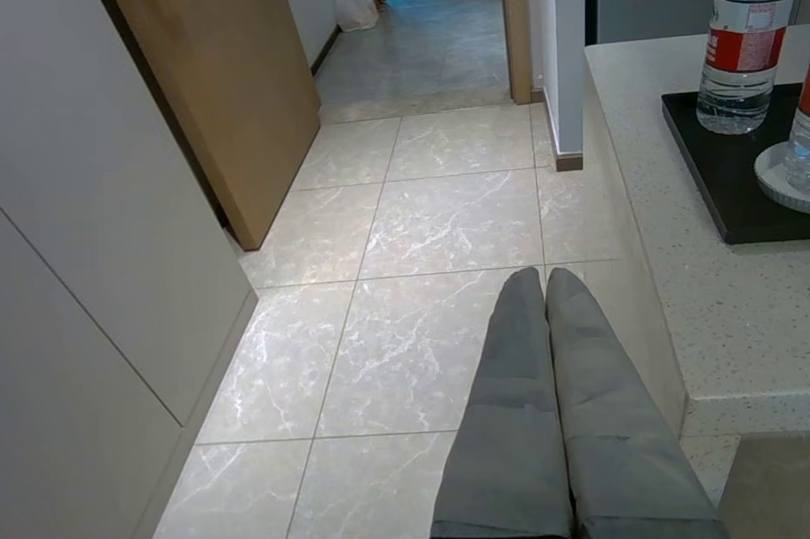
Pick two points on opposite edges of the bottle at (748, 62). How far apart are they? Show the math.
Real size ≈ 6.1 cm
Opposite edges: (705, 56), (775, 67)
Apparent size = sqrt((775 - 705)^2 + (67 - 56)^2) = 71 px
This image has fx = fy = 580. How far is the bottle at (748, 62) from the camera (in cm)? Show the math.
Depth = focal length * real size / apparent size = 580 * 6.1 / 71 = 49.8 cm
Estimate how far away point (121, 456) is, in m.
1.171
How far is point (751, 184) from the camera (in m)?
0.493
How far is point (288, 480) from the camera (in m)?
1.333
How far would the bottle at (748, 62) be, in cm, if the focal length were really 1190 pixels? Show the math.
Depth = focal length * real size / apparent size = 1190 * 6.1 / 71 = 102.2 cm
